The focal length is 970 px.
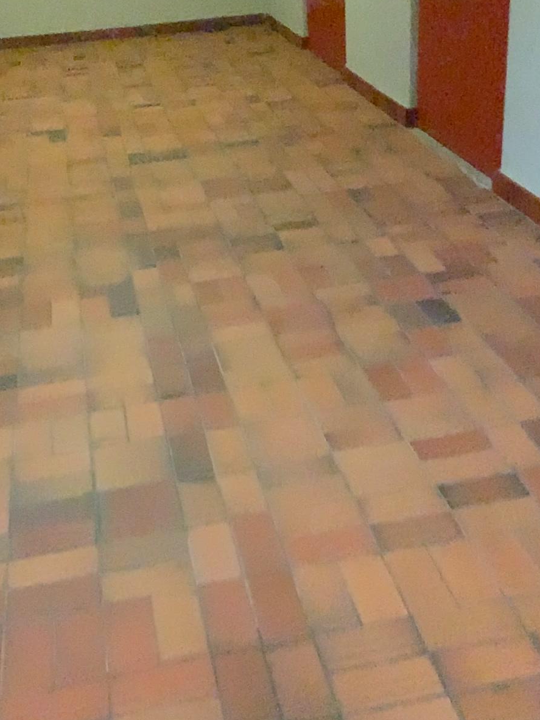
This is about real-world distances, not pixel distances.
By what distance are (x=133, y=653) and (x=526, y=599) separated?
795mm

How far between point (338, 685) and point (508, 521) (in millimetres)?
623

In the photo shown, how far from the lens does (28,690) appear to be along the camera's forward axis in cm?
184

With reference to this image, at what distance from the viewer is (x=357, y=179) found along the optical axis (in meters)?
4.49

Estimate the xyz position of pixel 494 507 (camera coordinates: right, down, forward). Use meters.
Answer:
(0.52, 0.34, 2.26)

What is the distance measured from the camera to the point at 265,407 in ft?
8.94

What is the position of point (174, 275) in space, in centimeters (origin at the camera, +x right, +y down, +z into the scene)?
(-35, -32, 359)

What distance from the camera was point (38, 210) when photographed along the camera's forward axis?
4.33 metres

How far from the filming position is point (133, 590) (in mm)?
2080

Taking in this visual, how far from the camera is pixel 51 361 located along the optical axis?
3017 mm

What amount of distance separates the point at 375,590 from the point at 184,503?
54 centimetres

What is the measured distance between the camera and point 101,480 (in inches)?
96.3

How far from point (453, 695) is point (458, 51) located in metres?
3.37

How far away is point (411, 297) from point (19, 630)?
5.97 feet

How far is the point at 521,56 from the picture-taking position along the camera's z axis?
3776 millimetres

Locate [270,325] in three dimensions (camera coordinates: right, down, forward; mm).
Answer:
(2, -114, 3177)

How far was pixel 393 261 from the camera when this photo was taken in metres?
3.60
